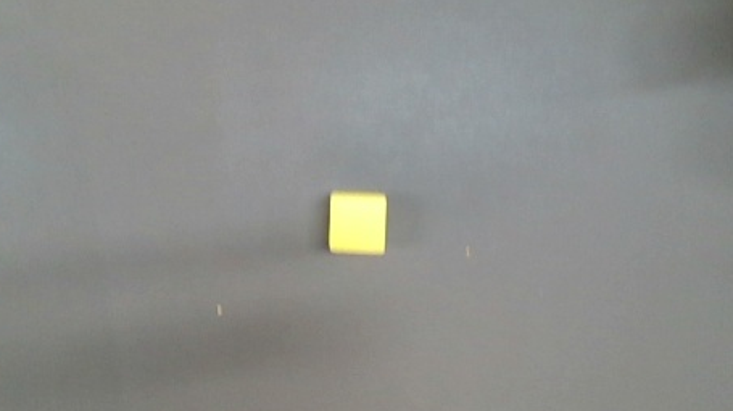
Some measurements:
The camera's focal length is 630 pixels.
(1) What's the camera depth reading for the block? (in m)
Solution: 0.554
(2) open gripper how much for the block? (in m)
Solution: 0.050
